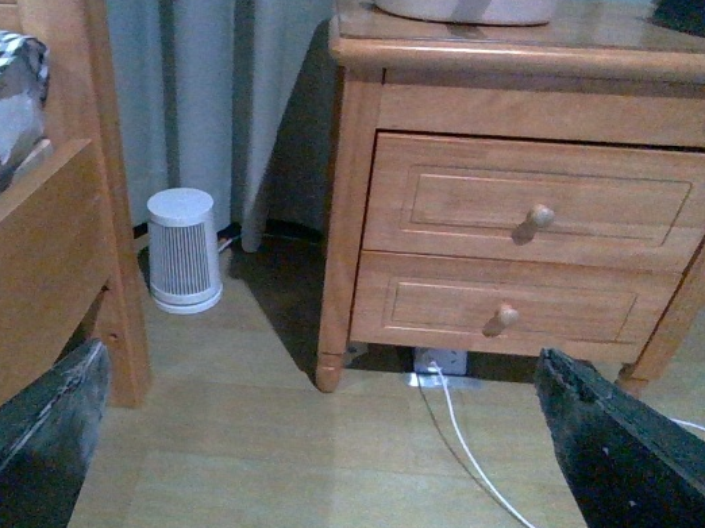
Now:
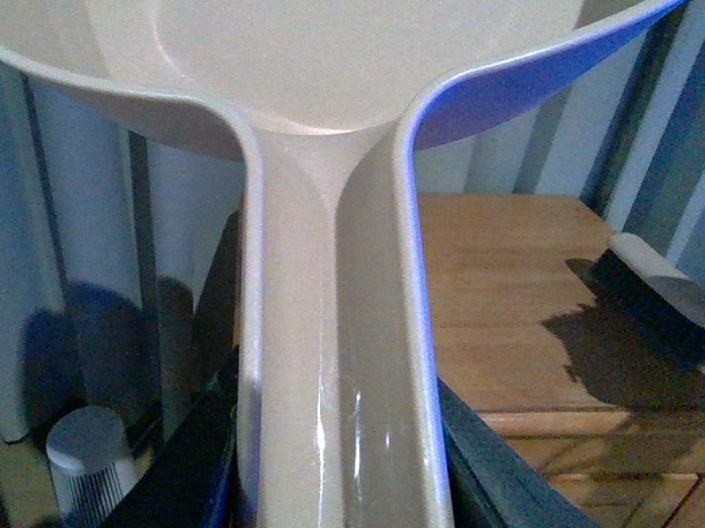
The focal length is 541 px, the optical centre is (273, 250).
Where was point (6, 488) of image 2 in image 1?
hidden
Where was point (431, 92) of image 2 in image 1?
out of view
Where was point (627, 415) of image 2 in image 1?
out of view
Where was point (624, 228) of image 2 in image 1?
out of view
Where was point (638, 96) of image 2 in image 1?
out of view
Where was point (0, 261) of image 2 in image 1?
hidden
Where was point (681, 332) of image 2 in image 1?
out of view
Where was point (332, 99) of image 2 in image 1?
out of view
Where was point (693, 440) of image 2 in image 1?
out of view
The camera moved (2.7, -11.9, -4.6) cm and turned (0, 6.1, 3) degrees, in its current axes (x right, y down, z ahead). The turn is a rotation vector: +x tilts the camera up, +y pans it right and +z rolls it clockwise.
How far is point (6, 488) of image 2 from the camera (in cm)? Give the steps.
Match in image 1: hidden, so can't triangulate
Estimated depth ≈ 93.6 cm
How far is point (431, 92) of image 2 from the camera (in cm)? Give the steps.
Match in image 1: out of view, so can't triangulate
Estimated depth ≈ 8.6 cm
